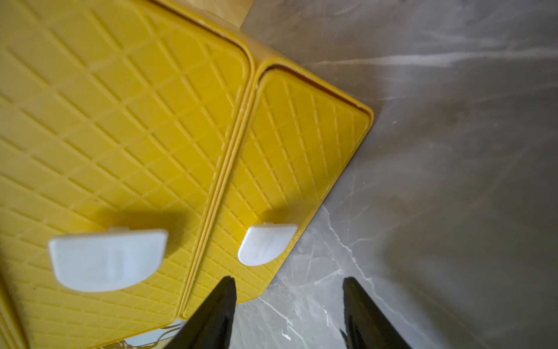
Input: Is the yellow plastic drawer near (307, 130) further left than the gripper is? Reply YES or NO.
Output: NO
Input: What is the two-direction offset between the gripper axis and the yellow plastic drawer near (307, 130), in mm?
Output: To center the yellow plastic drawer near (307, 130) on the tool axis, the gripper moves 10mm right and 63mm up.
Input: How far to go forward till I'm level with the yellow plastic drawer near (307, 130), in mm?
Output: The fingertips would draw level with the yellow plastic drawer near (307, 130) after a forward move of 34mm.
